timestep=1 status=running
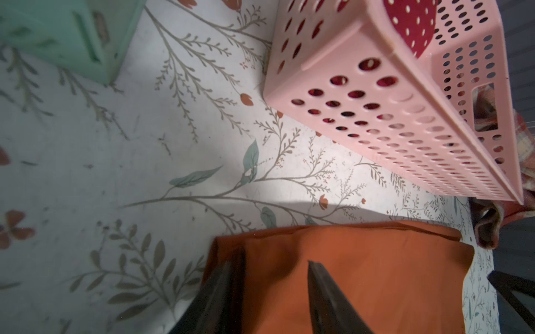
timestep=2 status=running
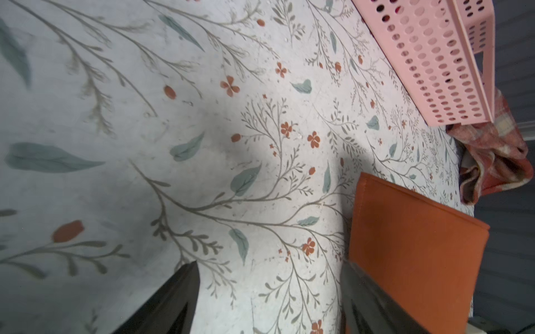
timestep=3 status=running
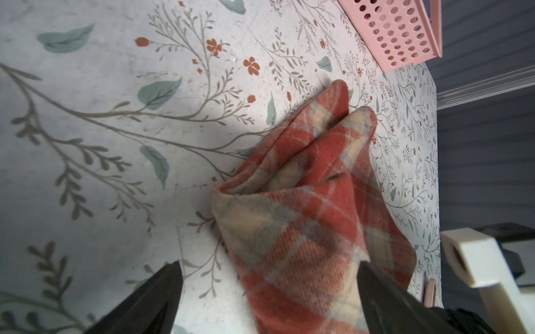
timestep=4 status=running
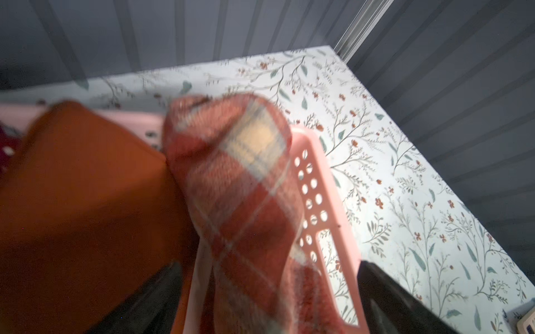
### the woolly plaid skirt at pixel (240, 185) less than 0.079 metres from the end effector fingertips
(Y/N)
Y

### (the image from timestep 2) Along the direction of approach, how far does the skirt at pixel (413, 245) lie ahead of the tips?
0.046 metres

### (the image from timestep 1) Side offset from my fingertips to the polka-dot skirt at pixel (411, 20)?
right 0.081 metres

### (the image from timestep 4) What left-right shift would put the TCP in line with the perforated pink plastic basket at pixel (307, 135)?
right 0.040 metres

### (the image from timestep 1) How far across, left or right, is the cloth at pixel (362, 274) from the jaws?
right 0.086 metres

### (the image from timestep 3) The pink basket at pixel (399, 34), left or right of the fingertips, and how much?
right 0.205 metres

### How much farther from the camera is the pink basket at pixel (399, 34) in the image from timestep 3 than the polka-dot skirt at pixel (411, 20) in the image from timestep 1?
0.181 metres

